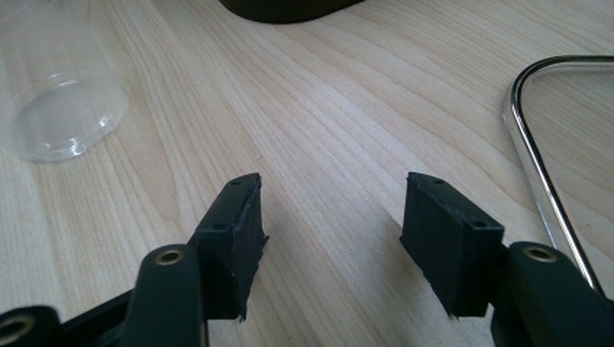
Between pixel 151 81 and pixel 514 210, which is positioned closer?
pixel 514 210

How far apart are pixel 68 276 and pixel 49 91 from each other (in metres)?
0.093

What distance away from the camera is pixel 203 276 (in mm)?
64

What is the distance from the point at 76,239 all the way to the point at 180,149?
4.7 cm

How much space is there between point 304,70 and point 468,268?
4.58 inches

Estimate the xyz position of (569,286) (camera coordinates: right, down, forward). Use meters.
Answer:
(0.045, 0.019, 0.053)

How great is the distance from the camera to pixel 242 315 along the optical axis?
0.068 m

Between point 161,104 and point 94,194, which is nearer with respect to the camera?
point 94,194

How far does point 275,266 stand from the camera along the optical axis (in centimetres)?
10.2

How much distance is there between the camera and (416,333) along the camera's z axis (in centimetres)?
9.1

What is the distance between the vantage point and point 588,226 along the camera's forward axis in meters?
0.108

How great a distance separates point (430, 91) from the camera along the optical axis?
5.66 inches

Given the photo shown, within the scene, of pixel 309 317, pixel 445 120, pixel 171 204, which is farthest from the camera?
pixel 445 120

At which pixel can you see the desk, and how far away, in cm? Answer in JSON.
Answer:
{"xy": [348, 109], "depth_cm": 13.8}

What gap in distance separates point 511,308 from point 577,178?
90 mm

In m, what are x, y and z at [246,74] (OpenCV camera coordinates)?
(-0.028, -0.047, 0.150)

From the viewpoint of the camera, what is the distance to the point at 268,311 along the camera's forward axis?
95 millimetres

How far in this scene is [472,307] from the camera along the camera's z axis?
67mm
